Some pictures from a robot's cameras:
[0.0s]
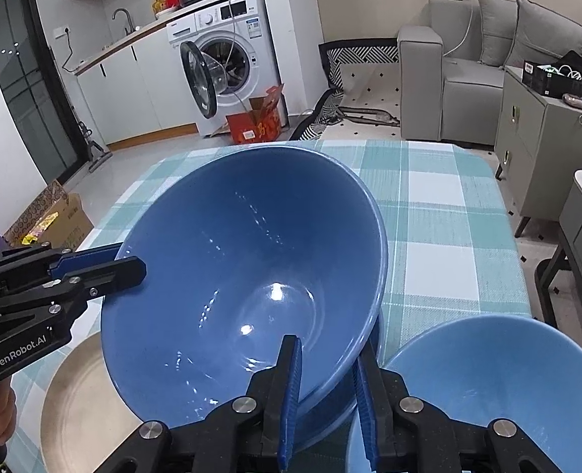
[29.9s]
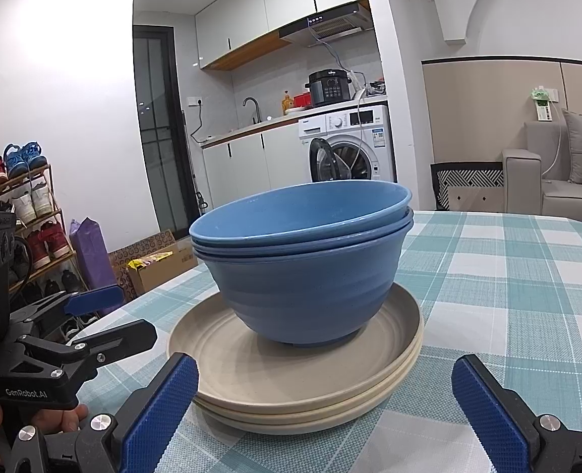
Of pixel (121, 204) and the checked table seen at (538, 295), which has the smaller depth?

the checked table seen at (538, 295)

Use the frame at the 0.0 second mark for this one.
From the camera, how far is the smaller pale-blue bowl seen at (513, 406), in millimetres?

148 mm

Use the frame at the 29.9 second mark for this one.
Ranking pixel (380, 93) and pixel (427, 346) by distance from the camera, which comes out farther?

pixel (380, 93)

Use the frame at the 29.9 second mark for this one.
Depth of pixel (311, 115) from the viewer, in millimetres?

1981 mm

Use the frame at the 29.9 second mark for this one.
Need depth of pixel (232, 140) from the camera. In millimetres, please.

2548 mm

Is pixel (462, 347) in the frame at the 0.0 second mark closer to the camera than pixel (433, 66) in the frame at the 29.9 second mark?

yes

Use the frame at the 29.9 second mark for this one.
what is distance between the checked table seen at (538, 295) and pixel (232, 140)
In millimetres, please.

2585 mm

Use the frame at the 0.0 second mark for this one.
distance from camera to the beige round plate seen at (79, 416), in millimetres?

223 mm

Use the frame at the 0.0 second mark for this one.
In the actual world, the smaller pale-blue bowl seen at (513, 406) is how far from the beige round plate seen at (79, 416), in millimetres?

392 mm

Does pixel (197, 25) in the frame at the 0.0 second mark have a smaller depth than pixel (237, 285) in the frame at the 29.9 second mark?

no

